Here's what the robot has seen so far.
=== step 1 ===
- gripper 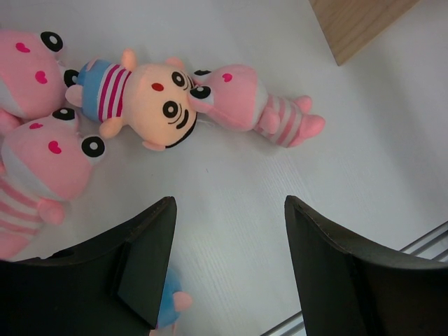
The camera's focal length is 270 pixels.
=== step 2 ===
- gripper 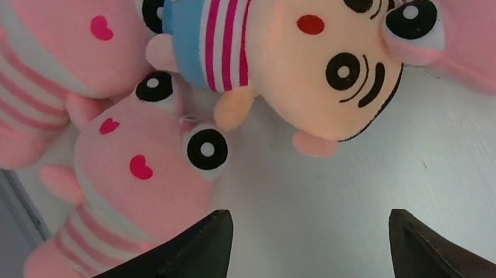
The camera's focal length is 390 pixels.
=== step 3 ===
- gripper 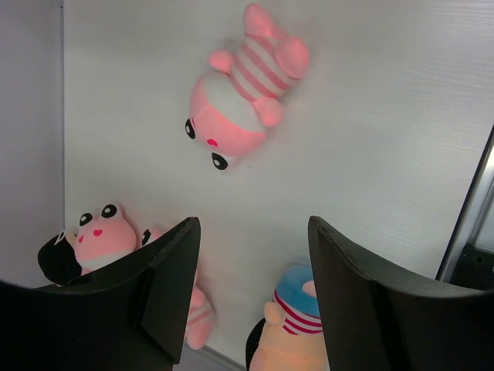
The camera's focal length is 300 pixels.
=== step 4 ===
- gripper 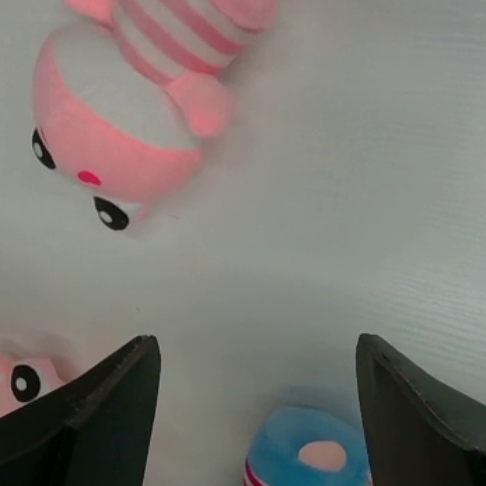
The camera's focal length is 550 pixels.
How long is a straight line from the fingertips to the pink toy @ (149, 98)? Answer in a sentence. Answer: The pink toy @ (149, 98) is 20.6 cm away.
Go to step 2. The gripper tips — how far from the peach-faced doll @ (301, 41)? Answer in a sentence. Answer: The peach-faced doll @ (301, 41) is 11.8 cm away.
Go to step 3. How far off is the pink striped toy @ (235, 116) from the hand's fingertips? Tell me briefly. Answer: Around 23.6 cm, I'd say.
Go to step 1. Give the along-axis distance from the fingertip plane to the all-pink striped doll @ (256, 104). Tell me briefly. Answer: Around 22.4 cm forward.
